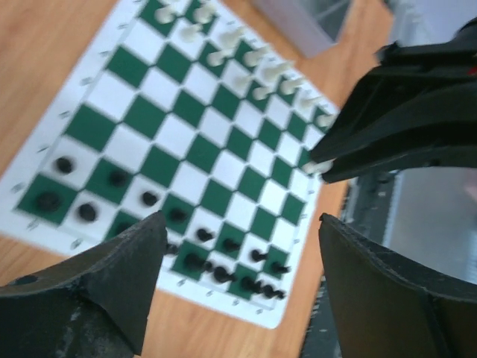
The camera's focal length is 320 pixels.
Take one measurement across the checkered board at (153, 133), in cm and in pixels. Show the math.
Physical size: about 33.9 cm
Edge pixels: (54, 98), (318, 193)
Apparent size = sqrt((318 - 54)^2 + (193 - 98)^2) = 281 px
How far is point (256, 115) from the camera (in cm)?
41.4
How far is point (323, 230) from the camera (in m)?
0.140
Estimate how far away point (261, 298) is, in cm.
39.5
